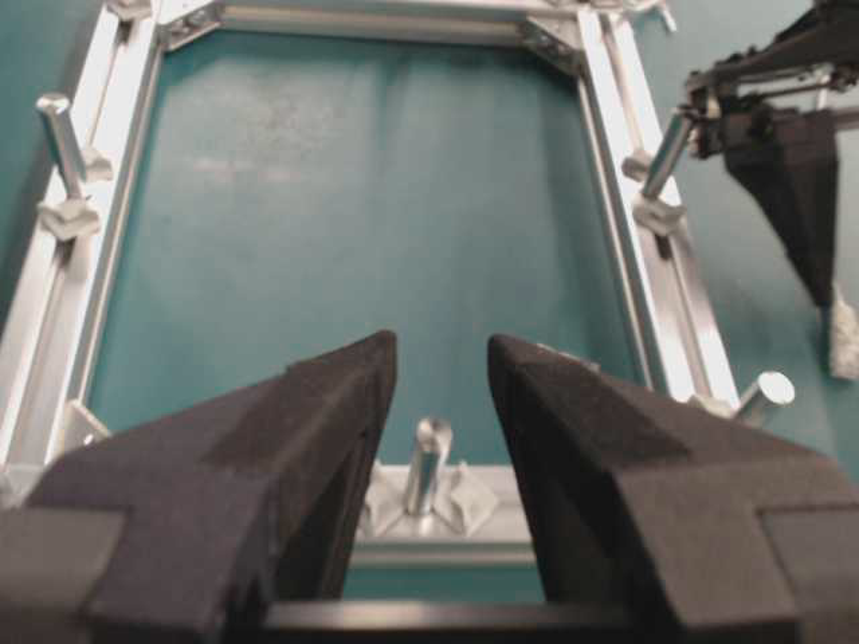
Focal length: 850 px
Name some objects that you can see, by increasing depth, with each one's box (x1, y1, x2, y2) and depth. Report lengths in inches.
1. silver metal peg: [404, 419, 452, 515]; 10.8 in
2. silver metal peg: [734, 372, 796, 428]; 11.7 in
3. silver metal peg: [36, 93, 86, 200]; 13.6 in
4. aluminum frame: [0, 0, 738, 566]; 13.7 in
5. silver metal peg: [642, 110, 694, 199]; 15.3 in

